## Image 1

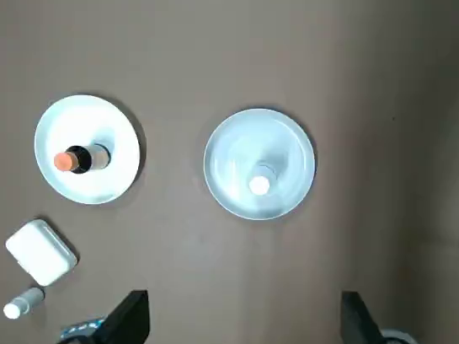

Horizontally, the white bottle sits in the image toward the left.
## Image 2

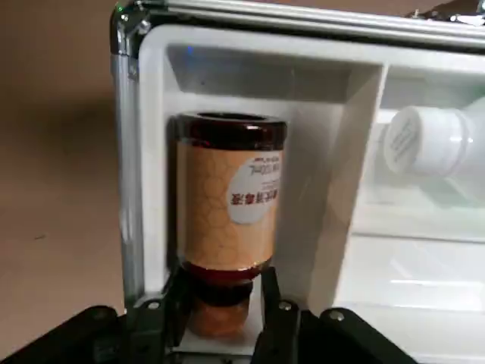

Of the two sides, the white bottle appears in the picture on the right.
